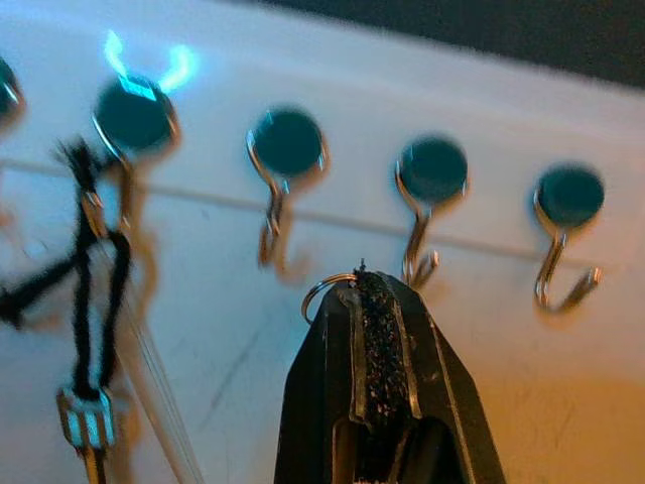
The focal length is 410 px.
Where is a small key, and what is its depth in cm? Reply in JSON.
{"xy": [86, 418], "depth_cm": 11.3}
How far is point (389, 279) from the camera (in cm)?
9.7
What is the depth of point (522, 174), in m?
0.118
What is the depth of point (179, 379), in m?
0.119
